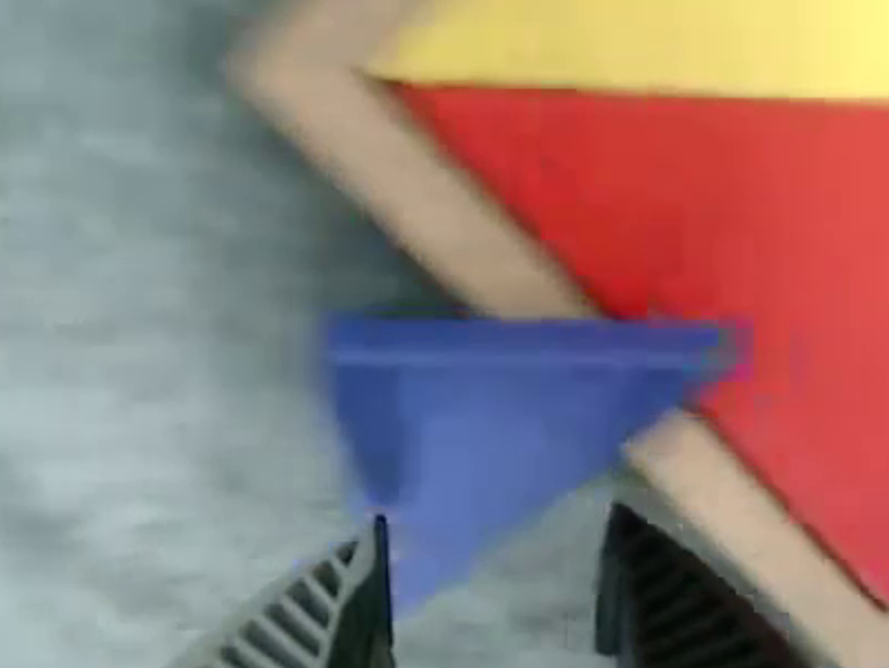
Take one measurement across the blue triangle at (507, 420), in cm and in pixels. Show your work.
Real size: about 4.7 cm
Edge pixels: (356, 470), (727, 349)
Size in pixels = sqrt((727 - 356)^2 + (470 - 349)^2) = 390 px
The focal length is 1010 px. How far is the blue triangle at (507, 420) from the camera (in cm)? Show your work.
Distance = focal length * real size / size in pixels = 1010 * 4.7 / 390 = 12.2 cm
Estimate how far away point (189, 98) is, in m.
0.107
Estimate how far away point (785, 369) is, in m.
0.119
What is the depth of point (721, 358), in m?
0.115
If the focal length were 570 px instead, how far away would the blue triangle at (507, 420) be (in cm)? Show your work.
Distance = focal length * real size / size in pixels = 570 * 4.7 / 390 = 6.9 cm
